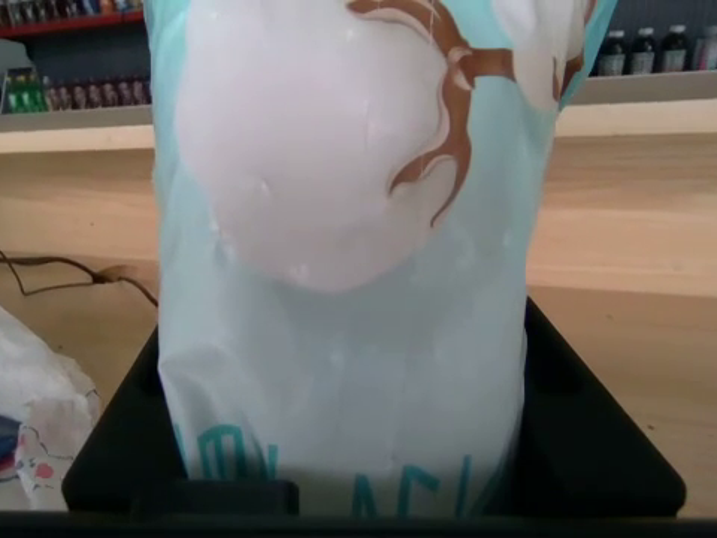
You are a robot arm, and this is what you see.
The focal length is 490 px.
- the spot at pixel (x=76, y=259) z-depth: 56.4 centimetres.
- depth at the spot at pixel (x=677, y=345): 36.1 centimetres.
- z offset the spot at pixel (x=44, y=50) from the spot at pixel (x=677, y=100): 186.0 centimetres.
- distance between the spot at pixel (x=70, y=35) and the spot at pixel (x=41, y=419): 243.3 centimetres.
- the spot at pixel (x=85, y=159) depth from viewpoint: 49.6 centimetres.
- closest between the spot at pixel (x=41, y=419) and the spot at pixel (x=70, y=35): The spot at pixel (x=41, y=419).
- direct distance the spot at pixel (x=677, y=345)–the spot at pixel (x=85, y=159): 55.9 centimetres.
